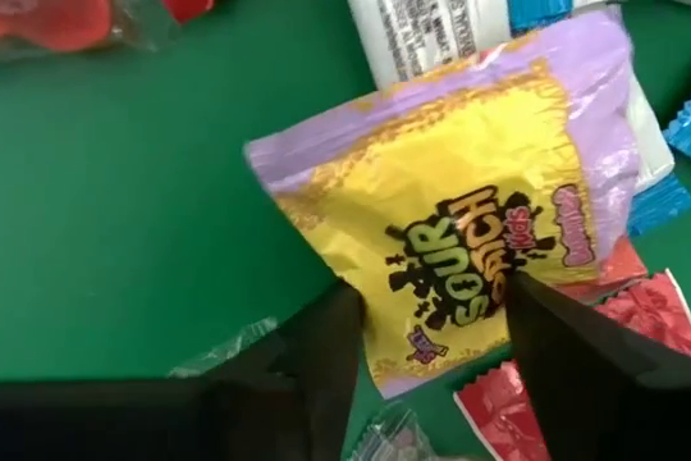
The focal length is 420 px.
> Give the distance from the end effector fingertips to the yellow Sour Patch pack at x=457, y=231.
27 mm.
